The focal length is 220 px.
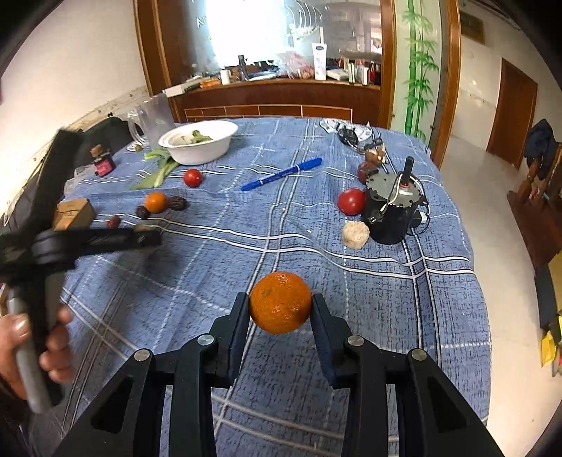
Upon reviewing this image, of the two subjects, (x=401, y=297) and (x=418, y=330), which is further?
(x=401, y=297)

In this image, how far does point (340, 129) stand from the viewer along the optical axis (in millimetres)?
418

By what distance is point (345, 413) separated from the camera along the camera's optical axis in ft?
0.336

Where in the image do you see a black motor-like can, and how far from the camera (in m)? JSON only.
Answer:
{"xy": [392, 214], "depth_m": 0.176}

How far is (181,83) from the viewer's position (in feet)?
3.246

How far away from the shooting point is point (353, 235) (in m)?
0.198

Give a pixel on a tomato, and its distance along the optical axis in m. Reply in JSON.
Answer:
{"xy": [192, 177], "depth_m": 0.303}

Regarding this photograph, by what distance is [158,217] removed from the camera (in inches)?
10.70

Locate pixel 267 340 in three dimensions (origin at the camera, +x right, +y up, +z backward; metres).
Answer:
(-0.008, -0.075, -0.154)

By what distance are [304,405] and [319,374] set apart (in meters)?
0.025

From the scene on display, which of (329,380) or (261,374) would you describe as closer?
(329,380)

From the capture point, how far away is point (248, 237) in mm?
231

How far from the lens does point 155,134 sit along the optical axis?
1.337 feet

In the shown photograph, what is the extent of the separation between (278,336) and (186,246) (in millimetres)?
143

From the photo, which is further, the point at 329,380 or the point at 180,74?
the point at 180,74

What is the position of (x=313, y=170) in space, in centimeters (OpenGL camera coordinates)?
(5.3, 10.9, -31.0)

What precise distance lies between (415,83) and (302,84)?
48.1cm

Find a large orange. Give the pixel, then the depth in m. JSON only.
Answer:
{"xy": [280, 302], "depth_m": 0.106}

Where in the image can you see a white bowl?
(197, 142)

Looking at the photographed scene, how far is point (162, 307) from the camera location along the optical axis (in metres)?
0.179

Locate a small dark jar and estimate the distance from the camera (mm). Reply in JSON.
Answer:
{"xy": [104, 164], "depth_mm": 421}

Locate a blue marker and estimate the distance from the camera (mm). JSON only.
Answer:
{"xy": [282, 173], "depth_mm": 304}

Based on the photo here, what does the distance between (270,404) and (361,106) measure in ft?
2.919
